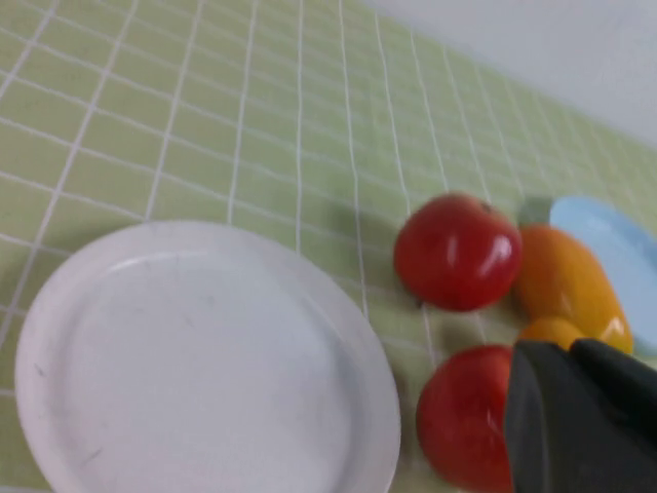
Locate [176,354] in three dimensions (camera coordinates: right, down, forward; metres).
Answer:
(-0.073, 0.049, 0.307)

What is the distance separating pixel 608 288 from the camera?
1.472 feet

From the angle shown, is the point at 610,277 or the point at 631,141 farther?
the point at 631,141

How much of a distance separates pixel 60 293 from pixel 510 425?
0.781 feet

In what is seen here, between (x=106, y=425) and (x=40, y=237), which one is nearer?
(x=106, y=425)

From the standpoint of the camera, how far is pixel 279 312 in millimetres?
353

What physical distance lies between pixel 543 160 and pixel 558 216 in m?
0.101

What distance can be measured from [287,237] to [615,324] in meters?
0.232

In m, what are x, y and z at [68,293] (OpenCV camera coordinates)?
(-0.121, 0.018, 0.295)

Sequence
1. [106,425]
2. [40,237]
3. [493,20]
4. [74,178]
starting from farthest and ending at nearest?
1. [493,20]
2. [74,178]
3. [40,237]
4. [106,425]

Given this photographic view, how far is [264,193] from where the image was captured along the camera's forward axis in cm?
41.7

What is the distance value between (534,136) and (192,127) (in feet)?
1.419

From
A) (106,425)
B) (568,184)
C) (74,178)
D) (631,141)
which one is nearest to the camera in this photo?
(106,425)

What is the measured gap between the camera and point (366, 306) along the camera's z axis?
1.296 feet

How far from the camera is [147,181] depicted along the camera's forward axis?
373mm

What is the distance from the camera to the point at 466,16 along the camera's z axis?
0.751 m

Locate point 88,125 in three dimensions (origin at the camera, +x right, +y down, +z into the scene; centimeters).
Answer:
(-14.3, -7.9, 37.9)

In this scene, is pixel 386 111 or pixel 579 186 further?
pixel 579 186

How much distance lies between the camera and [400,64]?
2.157 feet

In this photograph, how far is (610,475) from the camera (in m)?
0.068

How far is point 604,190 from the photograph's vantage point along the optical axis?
695 mm

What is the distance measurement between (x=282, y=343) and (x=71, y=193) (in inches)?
5.57

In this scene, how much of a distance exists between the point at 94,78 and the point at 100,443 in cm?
24.9
